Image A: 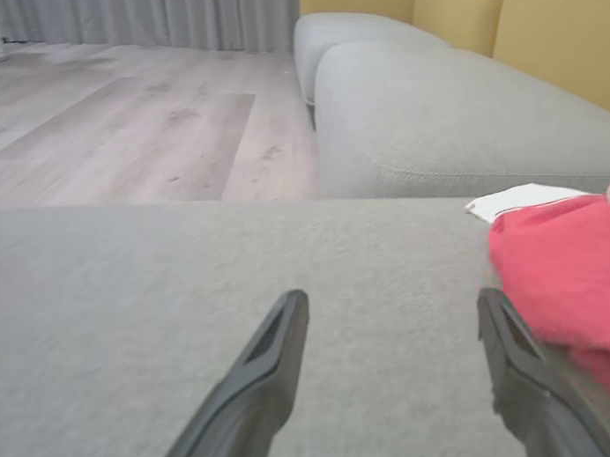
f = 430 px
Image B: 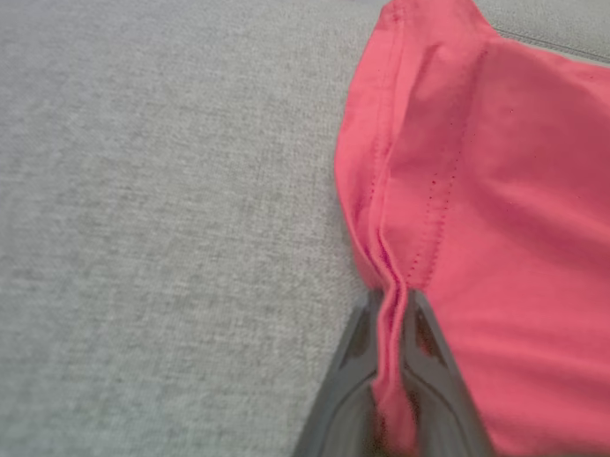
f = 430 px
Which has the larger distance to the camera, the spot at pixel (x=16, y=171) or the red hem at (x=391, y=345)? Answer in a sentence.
The spot at pixel (x=16, y=171) sits farther back.
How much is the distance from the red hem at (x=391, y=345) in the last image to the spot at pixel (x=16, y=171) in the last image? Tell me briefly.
Roughly 10.0 cm.
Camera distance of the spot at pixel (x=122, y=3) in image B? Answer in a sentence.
I'd say 19.8 cm.
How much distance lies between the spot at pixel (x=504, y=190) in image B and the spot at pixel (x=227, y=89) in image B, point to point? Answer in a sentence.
I'd say 9.7 cm.
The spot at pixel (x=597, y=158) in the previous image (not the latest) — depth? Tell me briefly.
Roughly 53.8 cm from the viewpoint.
